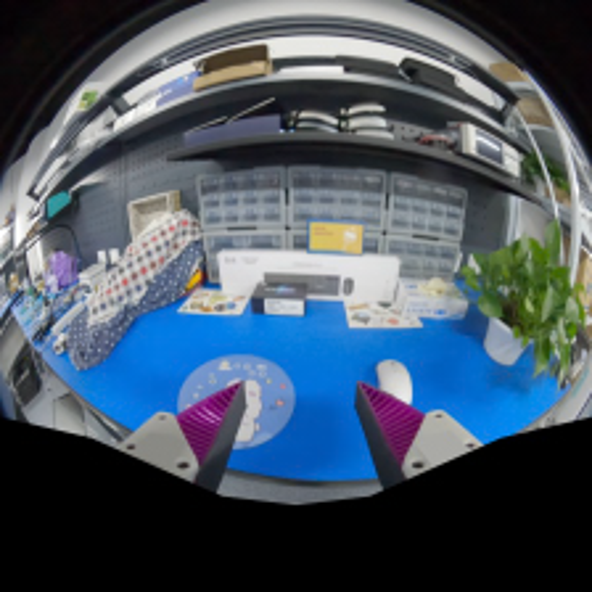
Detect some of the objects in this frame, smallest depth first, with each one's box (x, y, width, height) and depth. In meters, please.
white computer mouse: [375, 359, 37, 45]; 0.362 m
round mouse pad: [177, 354, 119, 95]; 0.371 m
checkered fabric bag: [87, 209, 114, 116]; 0.552 m
cardboard box: [396, 280, 72, 40]; 0.563 m
yellow card: [309, 222, 56, 32]; 0.595 m
small black box: [251, 283, 56, 34]; 0.597 m
sticker sheet: [344, 301, 79, 29]; 0.599 m
clear plastic drawer cabinet: [288, 166, 98, 67]; 0.602 m
clear plastic drawer cabinet: [196, 166, 89, 64]; 0.631 m
cardboard box: [217, 248, 182, 53]; 0.645 m
sticker sheet: [180, 291, 68, 23]; 0.678 m
beige basket: [127, 190, 53, 50]; 0.821 m

